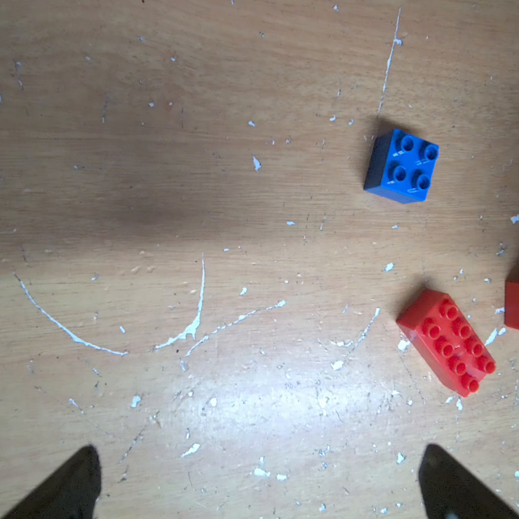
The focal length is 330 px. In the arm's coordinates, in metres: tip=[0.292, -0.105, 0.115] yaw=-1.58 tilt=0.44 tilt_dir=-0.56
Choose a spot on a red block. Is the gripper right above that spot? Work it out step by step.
Red block: pixel (434, 324)
Going straight down, the gripper lands at: (205, 342)
Gap right in the image ≈ 0.143 m
Gap up in the image ≈ 0.008 m
Image right, in the arm's axes = (cos(yaw), sin(yaw)) = (cos(-1.58), sin(-1.58)) = (-0.009, -1.000)
Image up, in the arm's axes = (-sin(yaw), cos(yaw)) = (1.000, -0.009)
Move = gap right × image right + gap up × image up = 0.143 × (-0.009, -1.000) + 0.008 × (1.000, -0.009) = (0.007, -0.143) m
Goal = tip + move = (0.292, -0.105) + (0.007, -0.143) = (0.299, -0.248) m
Length of the move = √(0.007² + (-0.143)²) = 0.143 m
Lined up (within 0.02 m)? 0.143 ≥ 0.02, so no
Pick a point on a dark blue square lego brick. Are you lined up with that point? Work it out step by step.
Dark blue square lego brick: pixel (398, 178)
Going straight down, the gripper lands at: (205, 342)
Gap right in the image ≈ 0.113 m
Gap up in the image ≈ 0.092 m
Image right, in the arm's axes = (cos(yaw), sin(yaw)) = (cos(-1.58), sin(-1.58)) = (-0.009, -1.000)
Image up, in the arm's axes = (-sin(yaw), cos(yaw)) = (1.000, -0.009)
Move = gap right × image right + gap up × image up = 0.113 × (-0.009, -1.000) + 0.092 × (1.000, -0.009) = (0.091, -0.114) m
Goal = tip + move = (0.292, -0.105) + (0.091, -0.114) = (0.383, -0.219) m
Length of the move = √(0.091² + (-0.114)²) = 0.146 m
Lined up (within 0.02 m)? 0.146 ≥ 0.02, so no
